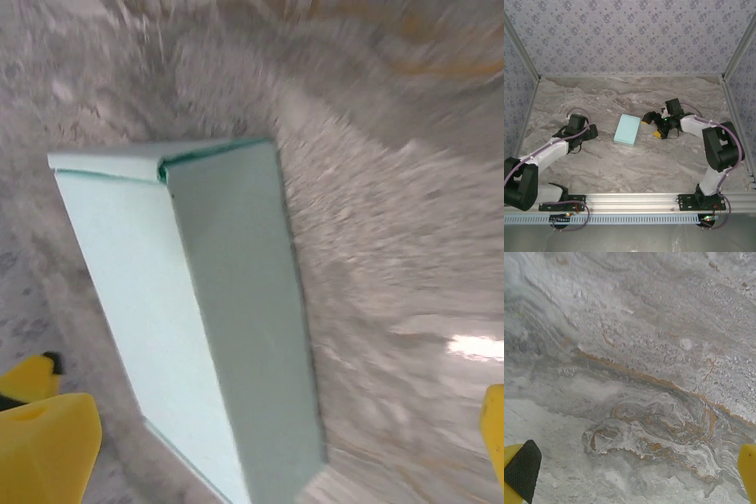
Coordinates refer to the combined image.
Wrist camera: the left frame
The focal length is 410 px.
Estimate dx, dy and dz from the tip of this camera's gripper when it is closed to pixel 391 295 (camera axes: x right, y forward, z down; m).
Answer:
(0.033, 0.027, -0.022)

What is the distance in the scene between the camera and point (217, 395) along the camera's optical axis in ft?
0.467

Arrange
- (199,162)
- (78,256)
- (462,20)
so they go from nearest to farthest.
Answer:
1. (462,20)
2. (199,162)
3. (78,256)

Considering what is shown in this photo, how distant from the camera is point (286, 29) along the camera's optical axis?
11.4 cm

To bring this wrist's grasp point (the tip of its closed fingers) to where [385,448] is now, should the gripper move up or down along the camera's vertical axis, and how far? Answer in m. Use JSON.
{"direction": "down", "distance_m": 0.038}

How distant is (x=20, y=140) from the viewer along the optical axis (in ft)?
1.279

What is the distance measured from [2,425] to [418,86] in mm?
110

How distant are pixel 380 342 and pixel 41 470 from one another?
97mm

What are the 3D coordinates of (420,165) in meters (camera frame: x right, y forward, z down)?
(0.041, 0.098, -0.021)

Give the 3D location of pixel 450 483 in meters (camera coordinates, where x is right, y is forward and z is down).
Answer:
(0.066, 0.129, 0.077)

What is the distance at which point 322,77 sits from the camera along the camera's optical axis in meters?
0.110

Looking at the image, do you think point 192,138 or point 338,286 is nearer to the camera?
point 338,286

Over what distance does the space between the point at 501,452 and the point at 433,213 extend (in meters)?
0.056

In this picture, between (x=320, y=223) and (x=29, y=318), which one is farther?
(x=29, y=318)

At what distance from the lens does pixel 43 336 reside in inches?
26.26

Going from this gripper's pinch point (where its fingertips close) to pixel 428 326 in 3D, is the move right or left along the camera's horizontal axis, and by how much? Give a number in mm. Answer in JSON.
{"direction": "right", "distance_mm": 42}

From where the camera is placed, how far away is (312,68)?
112mm

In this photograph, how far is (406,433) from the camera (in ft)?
0.449

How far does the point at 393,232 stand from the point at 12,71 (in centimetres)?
33.9

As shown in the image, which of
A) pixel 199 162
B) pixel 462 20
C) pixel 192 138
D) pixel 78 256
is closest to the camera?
pixel 462 20

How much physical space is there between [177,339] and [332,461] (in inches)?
3.70

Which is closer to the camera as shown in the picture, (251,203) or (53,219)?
(251,203)

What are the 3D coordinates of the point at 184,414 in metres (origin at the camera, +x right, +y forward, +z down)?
(-0.029, 0.179, 0.070)

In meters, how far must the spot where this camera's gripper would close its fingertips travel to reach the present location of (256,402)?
0.061

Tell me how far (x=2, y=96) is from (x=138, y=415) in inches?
13.42

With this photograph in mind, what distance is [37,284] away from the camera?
65.4 cm

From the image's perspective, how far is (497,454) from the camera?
0.084m
